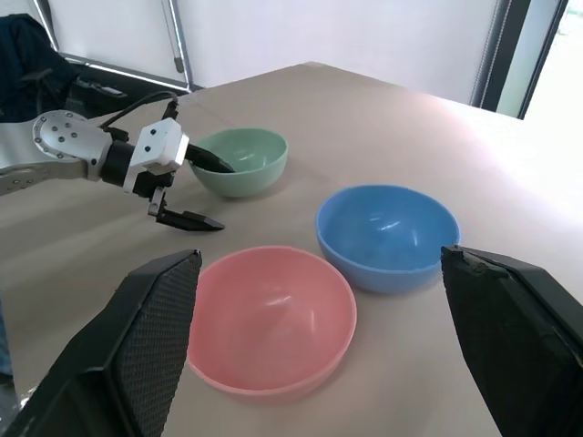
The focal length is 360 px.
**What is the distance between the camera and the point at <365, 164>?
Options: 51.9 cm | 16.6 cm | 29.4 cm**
51.9 cm

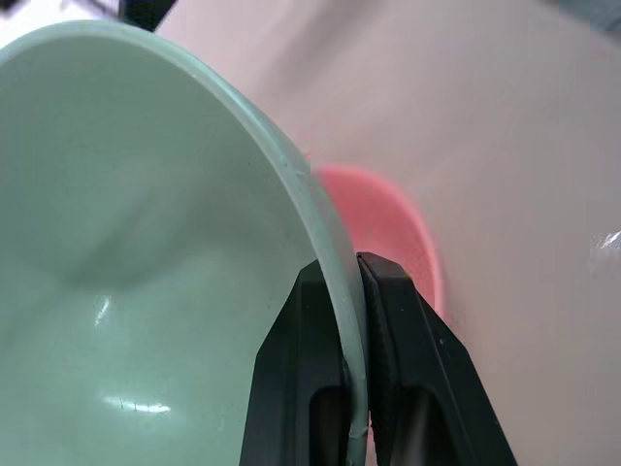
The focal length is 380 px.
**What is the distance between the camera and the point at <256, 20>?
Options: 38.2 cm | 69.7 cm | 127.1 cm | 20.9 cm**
38.2 cm

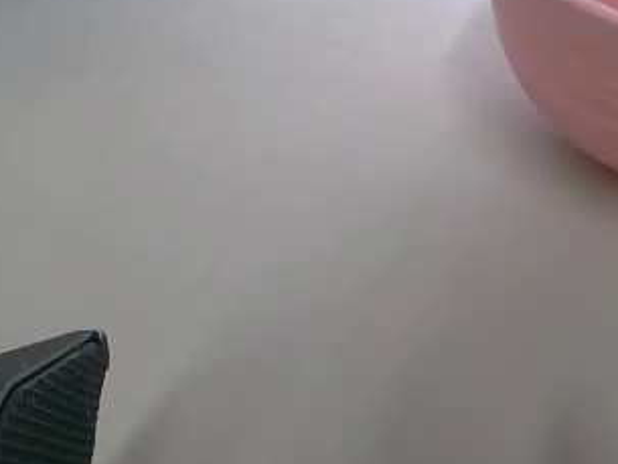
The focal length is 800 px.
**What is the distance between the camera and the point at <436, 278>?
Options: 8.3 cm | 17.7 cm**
17.7 cm

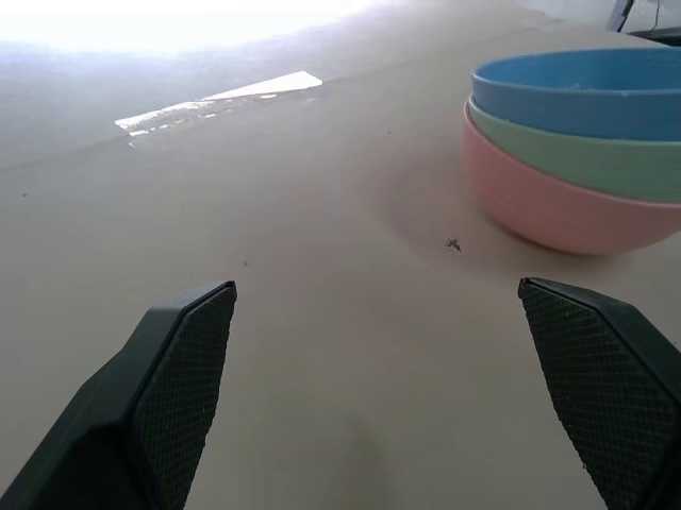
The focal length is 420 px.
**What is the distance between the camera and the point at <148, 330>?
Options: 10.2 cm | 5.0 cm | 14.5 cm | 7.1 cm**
7.1 cm

